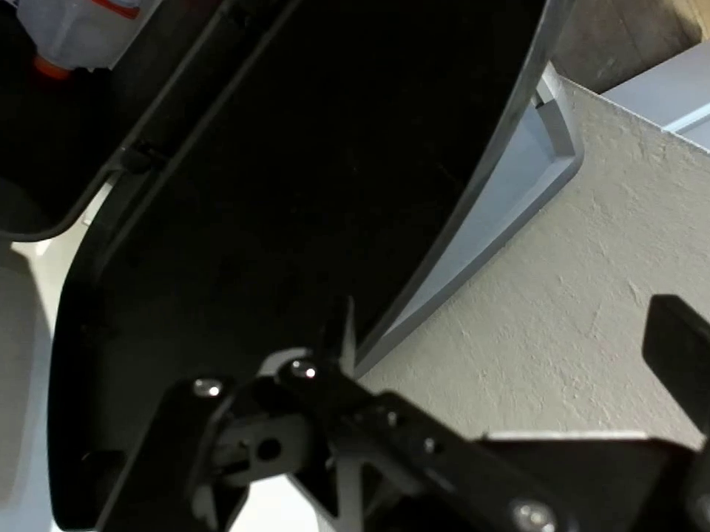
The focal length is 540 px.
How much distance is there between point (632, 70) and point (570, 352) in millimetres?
985

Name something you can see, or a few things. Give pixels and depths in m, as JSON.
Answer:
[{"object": "bottle", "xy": [77, 34], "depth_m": 0.670}]

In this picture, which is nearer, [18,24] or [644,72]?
[18,24]

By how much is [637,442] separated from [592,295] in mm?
424

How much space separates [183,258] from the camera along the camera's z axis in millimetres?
408

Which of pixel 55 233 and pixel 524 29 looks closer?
pixel 524 29

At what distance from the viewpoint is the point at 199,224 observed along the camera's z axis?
0.407m

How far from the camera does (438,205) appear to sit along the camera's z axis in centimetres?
22.7

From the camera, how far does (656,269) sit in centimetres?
45.5

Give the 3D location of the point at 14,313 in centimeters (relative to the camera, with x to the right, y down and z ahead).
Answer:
(-29.8, 4.2, 50.7)

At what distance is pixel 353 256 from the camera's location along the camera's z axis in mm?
266

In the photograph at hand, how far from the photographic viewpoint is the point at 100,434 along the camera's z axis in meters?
0.377

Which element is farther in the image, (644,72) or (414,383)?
(644,72)

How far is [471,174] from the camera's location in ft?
0.709

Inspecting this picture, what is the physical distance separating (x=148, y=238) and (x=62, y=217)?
0.255 ft

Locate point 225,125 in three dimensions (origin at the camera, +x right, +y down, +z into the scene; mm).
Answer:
(-98, -107, 426)

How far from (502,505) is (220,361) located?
28.6cm

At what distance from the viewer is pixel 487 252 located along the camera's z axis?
55.0 cm
